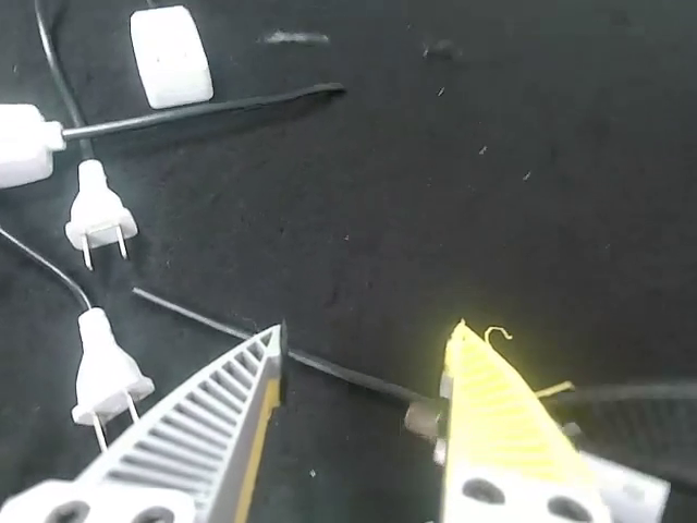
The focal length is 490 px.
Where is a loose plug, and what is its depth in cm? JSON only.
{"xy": [98, 218], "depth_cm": 19.2}
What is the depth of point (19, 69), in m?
0.245
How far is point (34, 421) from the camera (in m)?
0.170
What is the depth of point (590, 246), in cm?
21.6
